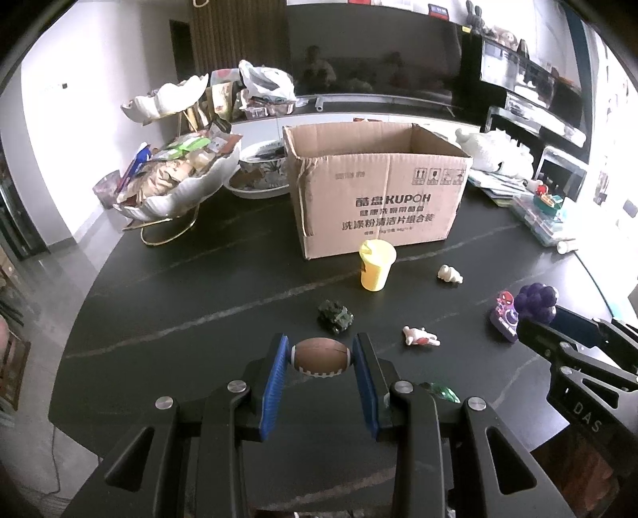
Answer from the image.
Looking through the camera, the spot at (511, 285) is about 295mm away.
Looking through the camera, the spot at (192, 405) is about 72mm away.
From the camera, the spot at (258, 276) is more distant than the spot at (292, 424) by 125mm.
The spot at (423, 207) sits 299mm from the camera.
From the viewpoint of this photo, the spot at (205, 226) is 418mm away.
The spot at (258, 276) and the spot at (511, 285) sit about 380mm from each other.
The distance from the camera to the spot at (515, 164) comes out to 447mm.
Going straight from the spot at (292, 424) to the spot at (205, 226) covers 370mm.
